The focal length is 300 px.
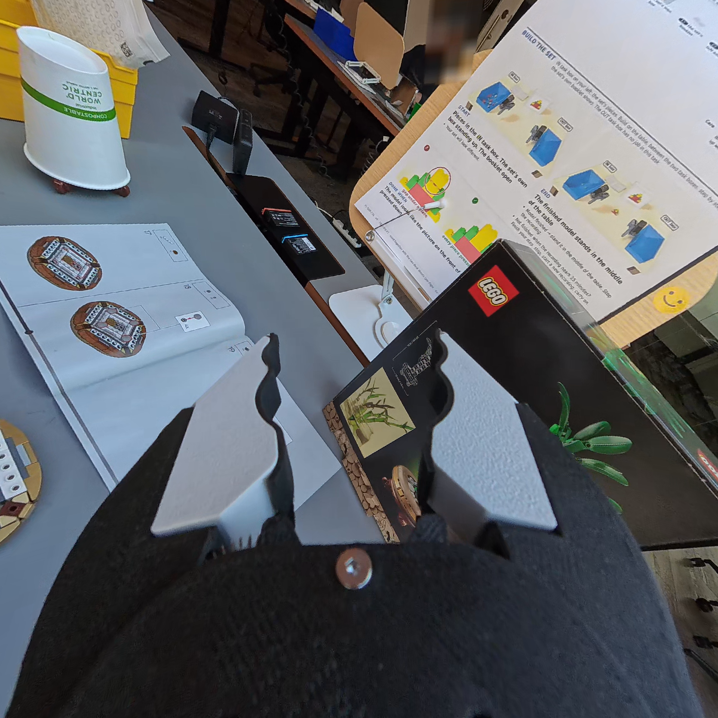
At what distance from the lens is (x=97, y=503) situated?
223 millimetres

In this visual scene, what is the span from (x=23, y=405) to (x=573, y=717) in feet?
1.129

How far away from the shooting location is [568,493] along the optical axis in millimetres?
66

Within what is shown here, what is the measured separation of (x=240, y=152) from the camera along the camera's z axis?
0.510m

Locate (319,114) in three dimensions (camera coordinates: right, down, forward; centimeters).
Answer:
(-28.6, -175.4, 216.2)

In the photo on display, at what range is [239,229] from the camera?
46.8cm

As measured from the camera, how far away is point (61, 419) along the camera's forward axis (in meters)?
0.239

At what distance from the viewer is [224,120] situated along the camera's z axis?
57.0 cm

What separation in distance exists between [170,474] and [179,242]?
41.6 centimetres

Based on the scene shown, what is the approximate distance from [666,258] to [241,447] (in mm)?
381

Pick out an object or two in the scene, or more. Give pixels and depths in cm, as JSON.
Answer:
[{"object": "partly built round model", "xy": [15, 478], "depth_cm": 19.7}, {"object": "open instruction booklet", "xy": [116, 295], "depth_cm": 31.0}, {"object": "printed sheet", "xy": [563, 155], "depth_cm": 29.6}, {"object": "black set box", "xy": [544, 349], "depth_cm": 18.6}, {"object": "upturned white paper cup", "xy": [70, 112], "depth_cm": 29.5}, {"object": "black charger", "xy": [221, 116], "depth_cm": 56.8}]

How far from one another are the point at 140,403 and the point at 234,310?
0.138m

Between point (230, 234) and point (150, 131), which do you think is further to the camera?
point (150, 131)

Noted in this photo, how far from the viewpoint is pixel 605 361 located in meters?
0.167

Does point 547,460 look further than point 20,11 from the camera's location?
No

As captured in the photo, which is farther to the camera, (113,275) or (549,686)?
(113,275)

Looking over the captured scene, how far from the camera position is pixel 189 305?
33.4 centimetres

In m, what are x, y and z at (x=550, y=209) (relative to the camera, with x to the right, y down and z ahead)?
(0.194, -0.152, 0.305)
